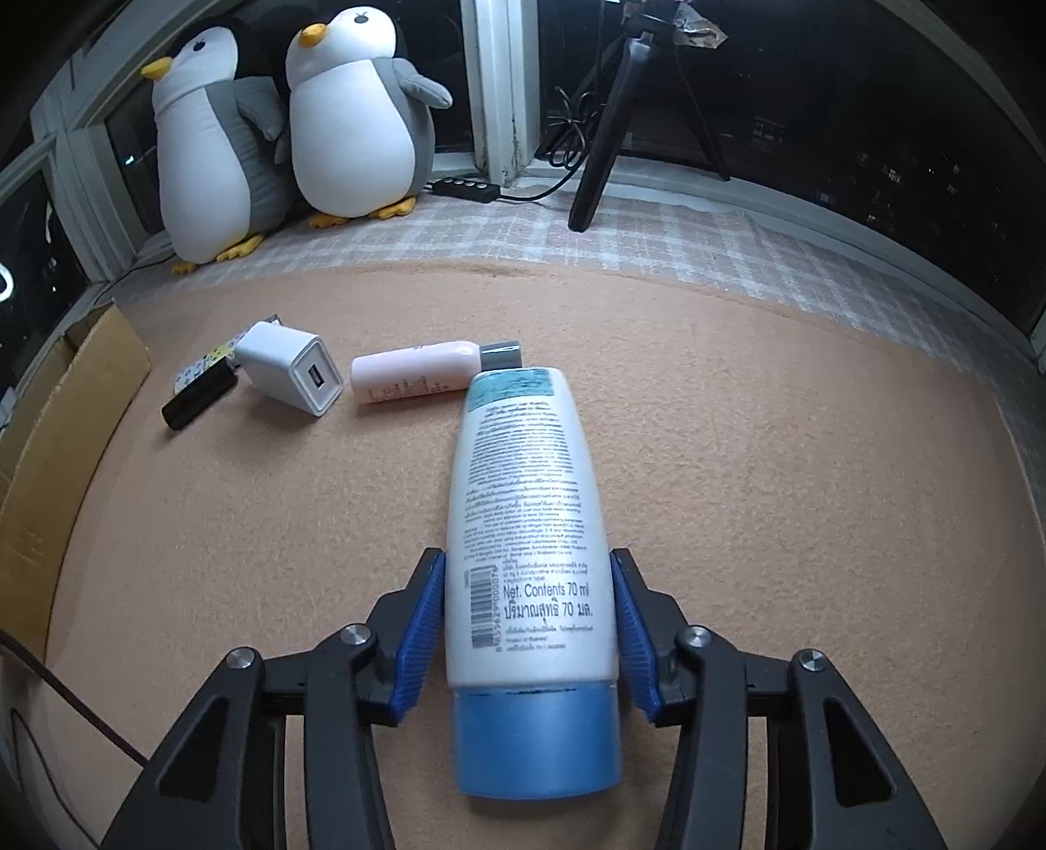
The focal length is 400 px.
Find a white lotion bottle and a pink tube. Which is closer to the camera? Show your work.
White lotion bottle: pixel (526, 496), depth ~ 10.9 cm
Pink tube: pixel (418, 376), depth ~ 15.6 cm
Comparison: 10.9 < 15.6
Closer: white lotion bottle
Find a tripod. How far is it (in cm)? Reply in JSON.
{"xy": [607, 124], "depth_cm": 20.1}
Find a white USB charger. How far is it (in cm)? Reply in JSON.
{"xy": [291, 376], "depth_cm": 14.4}
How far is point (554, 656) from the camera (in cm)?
8.5
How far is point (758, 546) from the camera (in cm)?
12.8
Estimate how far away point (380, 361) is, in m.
0.155
